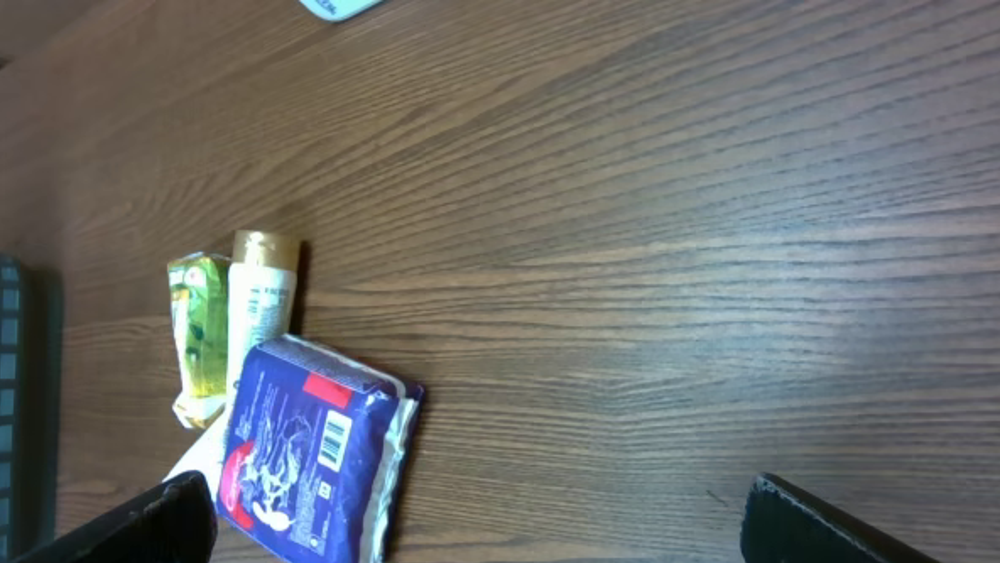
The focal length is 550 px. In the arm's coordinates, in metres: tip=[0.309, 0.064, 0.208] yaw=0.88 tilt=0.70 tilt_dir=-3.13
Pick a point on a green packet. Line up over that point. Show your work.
Green packet: pixel (196, 271)
Where the gripper would land: (674, 401)
Gap right in the picture: about -0.346 m
Gap up in the picture: about 0.085 m
Picture right, in the arm's axes = (cos(yaw), sin(yaw)) = (cos(0.88), sin(0.88)) = (0.637, 0.771)
Picture up, in the arm's axes = (-sin(yaw), cos(yaw)) = (-0.771, 0.637)
Move = gap right * picture right + gap up * picture up = -0.346 * (0.637, 0.771) + 0.085 * (-0.771, 0.637) = (-0.286, -0.213) m
Goal = tip + move = (0.309, 0.064) + (-0.286, -0.213) = (0.023, -0.149) m
Distance to move = sqrt((-0.286)^2 + (-0.213)^2) = 0.357 m
Lined up already (within 0.02 m)? 0.357 >= 0.02, so no
